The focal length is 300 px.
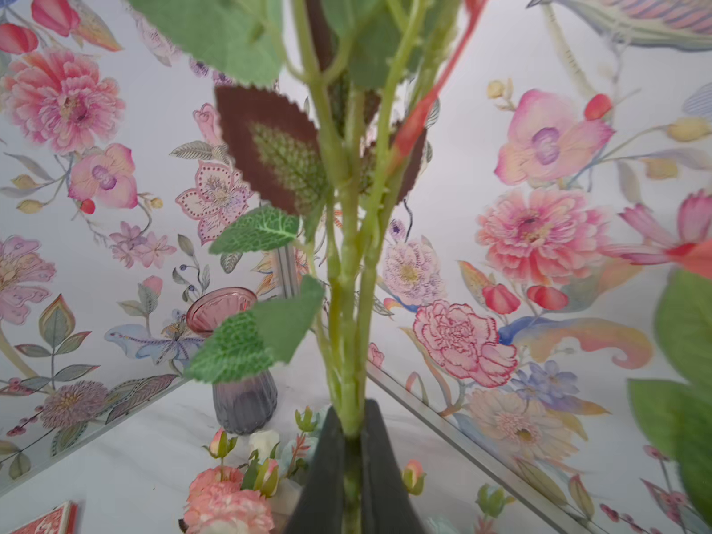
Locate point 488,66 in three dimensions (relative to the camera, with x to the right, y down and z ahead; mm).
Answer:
(135, -191, 301)

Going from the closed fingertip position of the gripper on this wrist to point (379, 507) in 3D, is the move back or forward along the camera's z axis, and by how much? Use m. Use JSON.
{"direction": "back", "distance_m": 0.034}

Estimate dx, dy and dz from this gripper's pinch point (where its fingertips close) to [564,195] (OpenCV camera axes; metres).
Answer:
(0.206, -0.113, 0.200)

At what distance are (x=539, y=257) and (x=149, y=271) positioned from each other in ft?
2.029

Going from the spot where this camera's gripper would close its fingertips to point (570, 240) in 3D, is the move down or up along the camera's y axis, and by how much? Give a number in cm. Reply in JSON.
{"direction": "up", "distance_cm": 7.3}

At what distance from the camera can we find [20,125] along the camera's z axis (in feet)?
1.219

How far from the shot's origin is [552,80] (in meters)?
0.271

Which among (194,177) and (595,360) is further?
(194,177)

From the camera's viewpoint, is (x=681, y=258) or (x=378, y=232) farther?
(x=681, y=258)

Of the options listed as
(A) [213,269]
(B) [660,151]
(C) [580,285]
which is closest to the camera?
(B) [660,151]

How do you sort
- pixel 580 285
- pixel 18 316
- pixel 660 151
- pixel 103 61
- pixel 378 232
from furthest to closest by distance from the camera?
pixel 18 316
pixel 103 61
pixel 580 285
pixel 660 151
pixel 378 232

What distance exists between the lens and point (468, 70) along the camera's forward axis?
315 mm

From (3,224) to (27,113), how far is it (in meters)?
0.144

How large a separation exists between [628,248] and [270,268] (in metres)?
0.643

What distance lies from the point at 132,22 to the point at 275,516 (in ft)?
2.079

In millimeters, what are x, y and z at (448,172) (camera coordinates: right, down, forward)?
(115, -110, 372)

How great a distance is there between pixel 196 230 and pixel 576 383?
2.092ft

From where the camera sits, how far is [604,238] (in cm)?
28.7

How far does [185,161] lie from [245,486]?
0.481 metres

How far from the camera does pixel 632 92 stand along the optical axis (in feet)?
0.789

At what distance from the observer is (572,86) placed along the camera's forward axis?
10.36 inches

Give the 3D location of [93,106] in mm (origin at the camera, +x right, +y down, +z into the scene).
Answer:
(-383, -218, 414)

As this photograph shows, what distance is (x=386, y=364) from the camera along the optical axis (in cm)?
60.7

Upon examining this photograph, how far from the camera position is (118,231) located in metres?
0.486

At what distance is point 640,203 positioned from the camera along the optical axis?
26.2cm

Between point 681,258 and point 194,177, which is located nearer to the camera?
point 681,258

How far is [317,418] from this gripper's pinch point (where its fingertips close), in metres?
0.407
